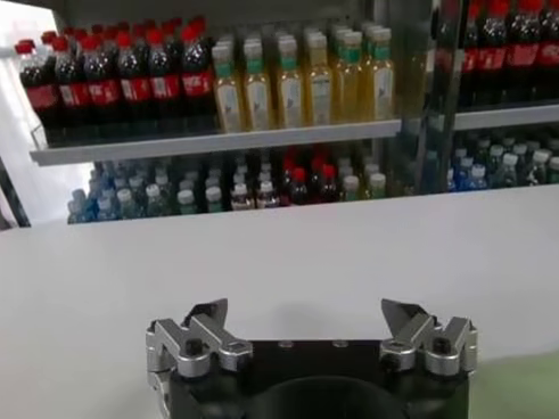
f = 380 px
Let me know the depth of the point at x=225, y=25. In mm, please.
1114 millimeters.
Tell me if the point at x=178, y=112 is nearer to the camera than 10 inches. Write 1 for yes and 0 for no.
0
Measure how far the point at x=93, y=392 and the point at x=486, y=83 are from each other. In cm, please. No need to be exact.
99 centimeters.
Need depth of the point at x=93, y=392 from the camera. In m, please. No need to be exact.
0.23 meters.
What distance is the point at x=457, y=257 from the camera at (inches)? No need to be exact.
12 inches.
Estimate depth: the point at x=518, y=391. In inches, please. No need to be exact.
8 inches.
